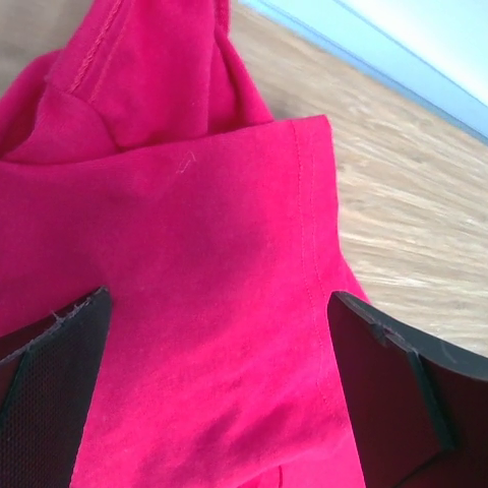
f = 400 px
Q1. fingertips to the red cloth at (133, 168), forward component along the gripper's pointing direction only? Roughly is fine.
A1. 3 cm.

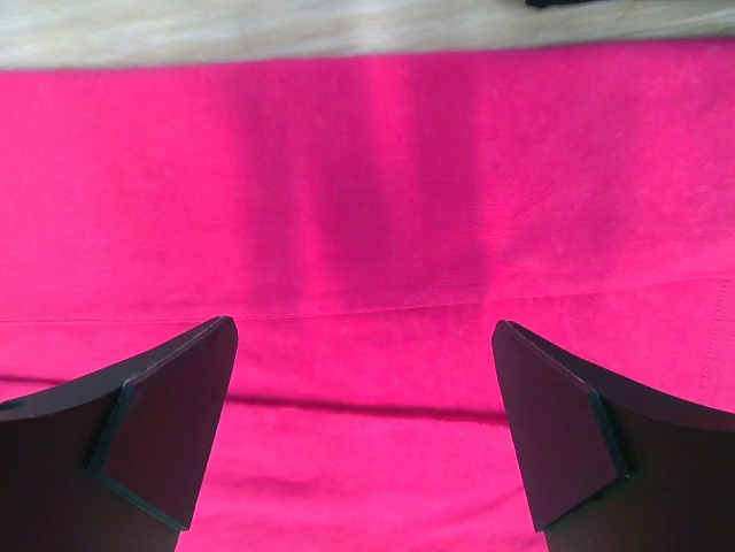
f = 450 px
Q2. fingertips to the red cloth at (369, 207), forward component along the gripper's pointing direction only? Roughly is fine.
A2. 6 cm.

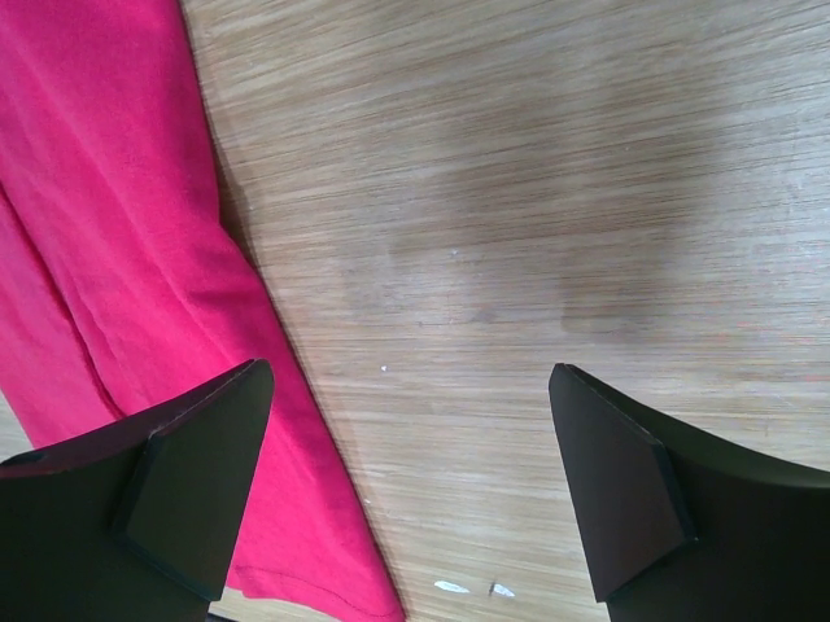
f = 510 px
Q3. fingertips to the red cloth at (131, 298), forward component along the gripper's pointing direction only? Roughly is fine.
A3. 7 cm.

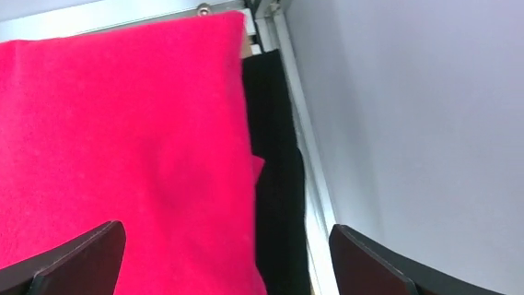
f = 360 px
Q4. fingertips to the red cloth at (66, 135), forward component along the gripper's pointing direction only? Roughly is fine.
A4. 4 cm.

